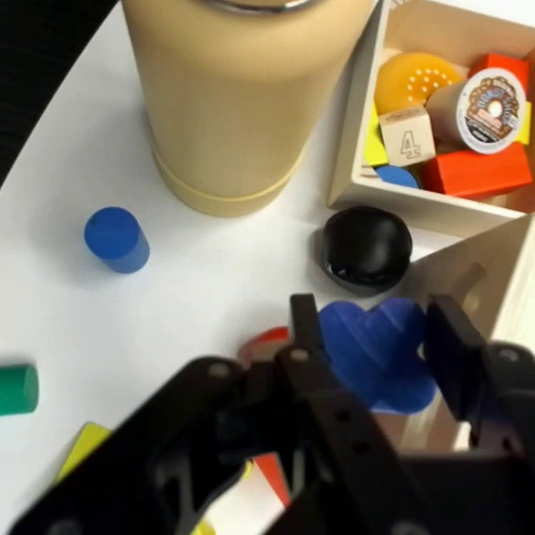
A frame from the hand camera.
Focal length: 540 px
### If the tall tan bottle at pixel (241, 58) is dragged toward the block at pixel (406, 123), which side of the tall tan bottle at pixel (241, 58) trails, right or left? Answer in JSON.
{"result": "left"}

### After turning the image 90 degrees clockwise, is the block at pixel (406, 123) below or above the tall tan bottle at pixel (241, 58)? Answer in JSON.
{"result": "below"}

